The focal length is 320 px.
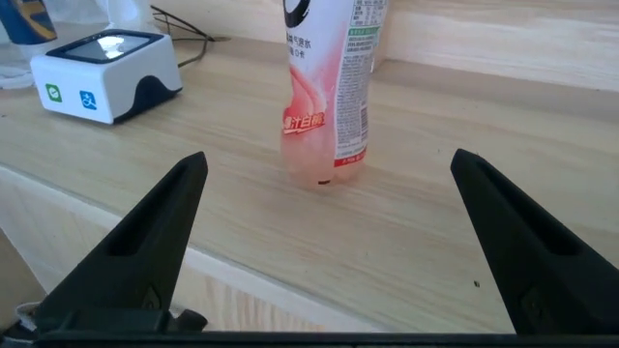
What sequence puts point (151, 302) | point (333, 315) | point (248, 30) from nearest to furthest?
point (151, 302) < point (333, 315) < point (248, 30)

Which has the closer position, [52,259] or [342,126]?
[342,126]

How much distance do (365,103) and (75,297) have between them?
19.7 centimetres

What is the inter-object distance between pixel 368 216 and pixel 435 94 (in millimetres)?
259

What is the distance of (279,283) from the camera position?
0.178 metres

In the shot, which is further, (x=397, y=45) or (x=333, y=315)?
(x=397, y=45)

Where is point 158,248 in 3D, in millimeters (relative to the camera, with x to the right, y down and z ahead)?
(-38, 19, 81)

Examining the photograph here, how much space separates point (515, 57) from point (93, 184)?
1.768ft

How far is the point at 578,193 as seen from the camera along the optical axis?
25.0cm

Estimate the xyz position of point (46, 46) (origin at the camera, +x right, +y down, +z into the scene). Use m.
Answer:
(-0.410, -0.199, 0.493)

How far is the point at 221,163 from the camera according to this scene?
0.898ft

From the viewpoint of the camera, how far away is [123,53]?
0.328 metres

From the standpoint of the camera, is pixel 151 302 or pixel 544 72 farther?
pixel 544 72

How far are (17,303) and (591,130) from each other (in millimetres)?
1612

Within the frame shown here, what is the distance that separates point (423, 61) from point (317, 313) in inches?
18.24

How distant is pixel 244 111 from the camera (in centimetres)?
36.0

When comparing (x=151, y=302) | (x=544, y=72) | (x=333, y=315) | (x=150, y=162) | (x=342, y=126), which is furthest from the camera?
(x=544, y=72)

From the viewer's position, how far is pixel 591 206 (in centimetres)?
23.9

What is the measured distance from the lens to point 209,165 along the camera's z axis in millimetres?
271

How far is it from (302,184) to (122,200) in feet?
0.438

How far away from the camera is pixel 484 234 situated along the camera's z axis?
0.326 feet

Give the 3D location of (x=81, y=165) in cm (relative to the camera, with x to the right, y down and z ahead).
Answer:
(-19.3, -0.7, 26.8)

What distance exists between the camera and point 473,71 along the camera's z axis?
48.6cm
